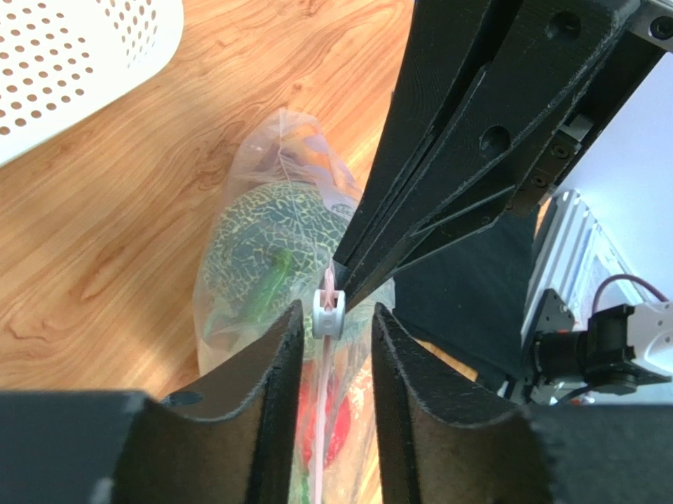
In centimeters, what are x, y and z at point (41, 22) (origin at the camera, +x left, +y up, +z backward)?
(21.8, 16.9, -33.5)

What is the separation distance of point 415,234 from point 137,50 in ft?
0.942

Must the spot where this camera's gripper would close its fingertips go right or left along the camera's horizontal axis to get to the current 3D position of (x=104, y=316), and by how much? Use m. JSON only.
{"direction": "left", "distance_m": 0.164}

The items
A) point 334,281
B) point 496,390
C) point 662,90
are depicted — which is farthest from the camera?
point 662,90

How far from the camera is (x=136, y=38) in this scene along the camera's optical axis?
1.089ft

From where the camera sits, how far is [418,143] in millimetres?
140

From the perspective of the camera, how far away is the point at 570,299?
0.666m

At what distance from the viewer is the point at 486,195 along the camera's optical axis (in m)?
0.165

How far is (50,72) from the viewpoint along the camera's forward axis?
330mm

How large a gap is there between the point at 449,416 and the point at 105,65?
38.7cm

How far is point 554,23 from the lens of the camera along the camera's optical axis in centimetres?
10.9

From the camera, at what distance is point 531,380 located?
0.557 m

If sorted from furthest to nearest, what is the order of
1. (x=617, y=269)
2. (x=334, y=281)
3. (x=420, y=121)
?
(x=617, y=269)
(x=334, y=281)
(x=420, y=121)

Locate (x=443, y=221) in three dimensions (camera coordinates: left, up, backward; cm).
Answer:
(-3.8, 1.1, -16.2)

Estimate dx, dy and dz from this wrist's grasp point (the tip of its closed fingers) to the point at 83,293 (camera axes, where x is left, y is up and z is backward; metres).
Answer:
(0.177, -0.009, -0.167)

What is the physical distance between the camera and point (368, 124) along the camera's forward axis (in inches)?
20.09

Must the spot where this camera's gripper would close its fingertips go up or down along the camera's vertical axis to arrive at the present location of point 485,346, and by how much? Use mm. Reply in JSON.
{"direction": "down", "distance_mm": 86}

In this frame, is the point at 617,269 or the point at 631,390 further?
the point at 617,269

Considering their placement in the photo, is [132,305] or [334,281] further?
[132,305]

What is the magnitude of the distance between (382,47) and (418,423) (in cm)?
56.1

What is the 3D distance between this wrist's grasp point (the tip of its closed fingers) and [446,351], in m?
0.373

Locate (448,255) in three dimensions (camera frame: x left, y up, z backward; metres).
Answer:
(-0.127, -0.004, -0.515)

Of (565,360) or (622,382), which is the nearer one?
(622,382)

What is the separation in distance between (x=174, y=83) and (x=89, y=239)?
0.155 metres

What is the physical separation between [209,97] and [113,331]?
21.6 cm

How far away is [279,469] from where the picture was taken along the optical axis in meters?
0.088

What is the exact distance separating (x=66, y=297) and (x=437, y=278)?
13.70 inches
